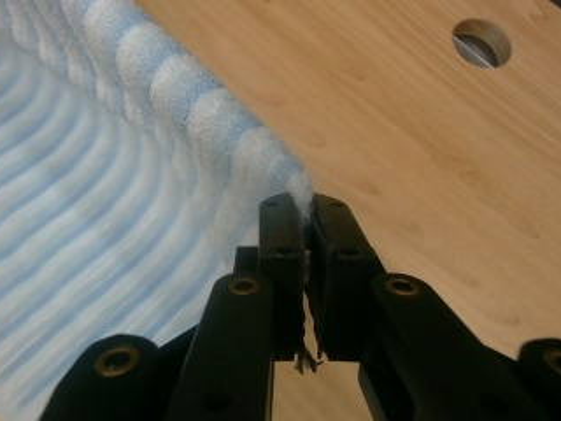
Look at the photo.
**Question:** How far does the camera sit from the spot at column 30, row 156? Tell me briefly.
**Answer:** In this image, the depth of the spot at column 30, row 156 is roughly 9.4 in.

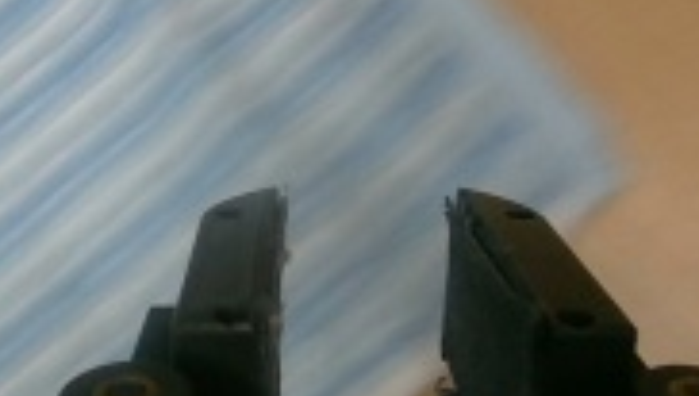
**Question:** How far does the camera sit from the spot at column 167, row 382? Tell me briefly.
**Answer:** In this image, the depth of the spot at column 167, row 382 is roughly 2.8 in.

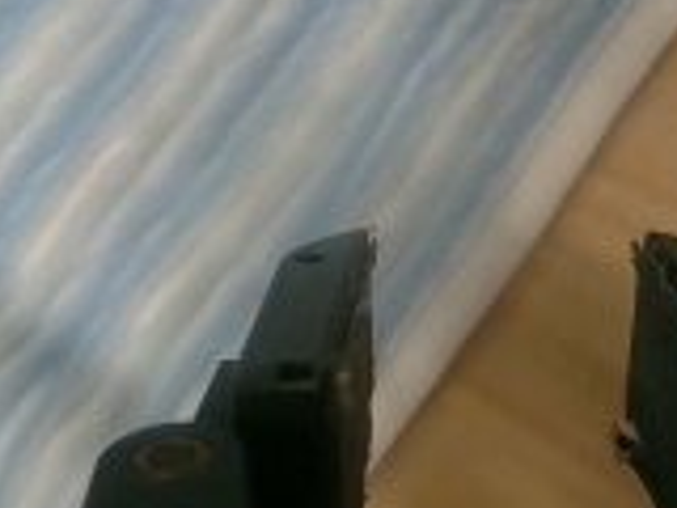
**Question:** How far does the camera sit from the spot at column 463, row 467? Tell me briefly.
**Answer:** In this image, the depth of the spot at column 463, row 467 is roughly 5.4 in.

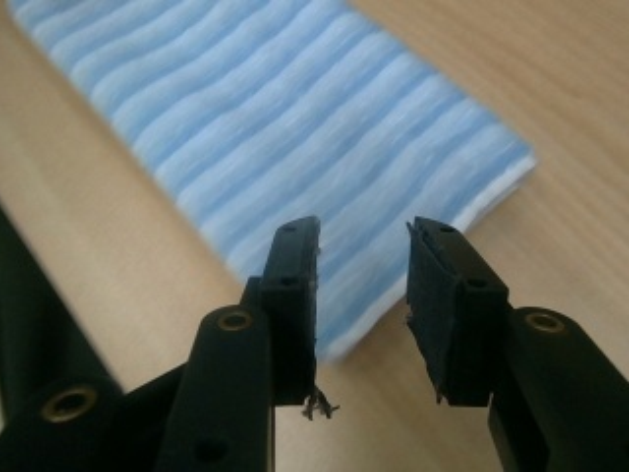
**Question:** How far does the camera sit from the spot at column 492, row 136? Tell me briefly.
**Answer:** In this image, the depth of the spot at column 492, row 136 is roughly 7.6 in.

